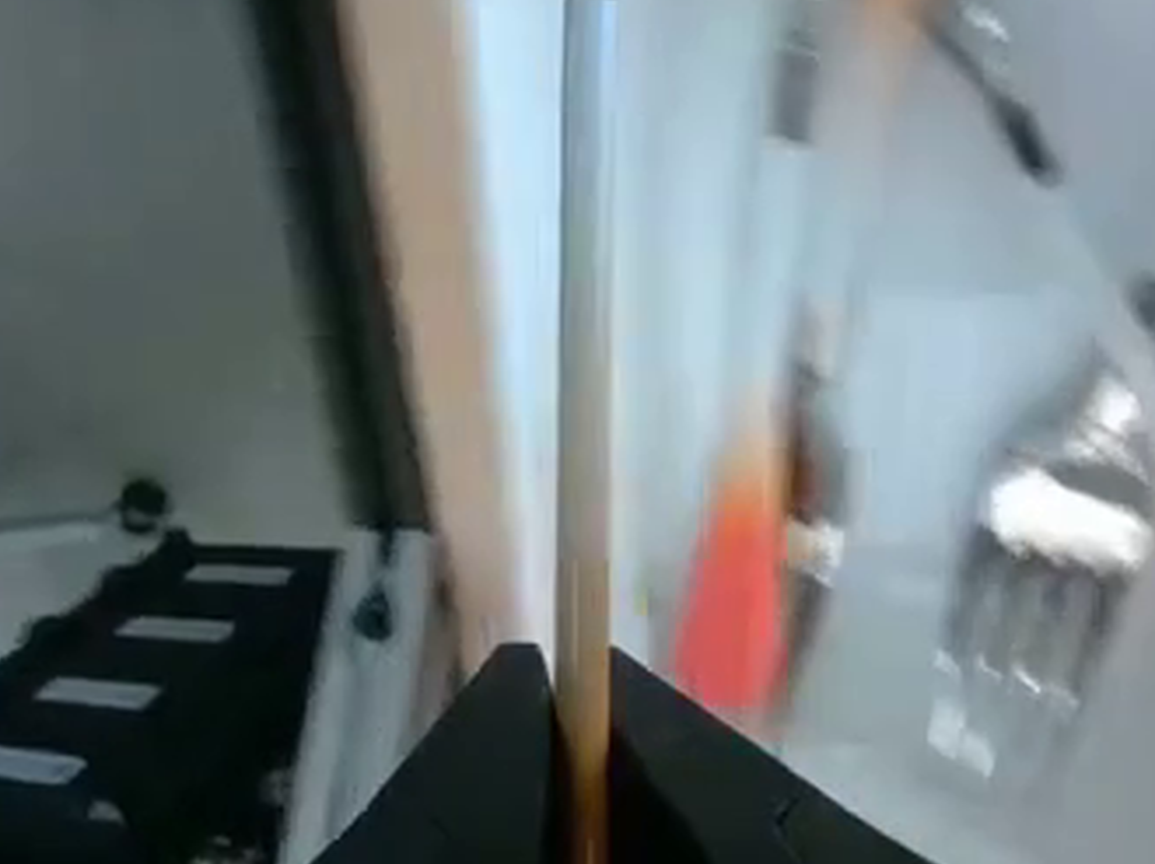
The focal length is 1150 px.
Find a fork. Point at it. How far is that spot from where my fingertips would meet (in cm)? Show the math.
Where the fingertips would meet: at (584, 710), depth ≈ 10.9 cm
Fork: at (1058, 547), depth ≈ 17.2 cm
Ahead = object depth - fingertip depth = 17.2 - 10.9 = 6.3 cm
Right of the fingertips ≈ 7.8 cm
Down from the fingertips ≈ -1.4 cm
Total distance = sqrt(ahead^2 + right^2 + down^2) = sqrt(6.3^2 + 7.8^2 + (-1.4)^2) = 10.1 cm
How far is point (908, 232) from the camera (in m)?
0.167
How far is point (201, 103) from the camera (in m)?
1.121
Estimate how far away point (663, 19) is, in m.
0.166
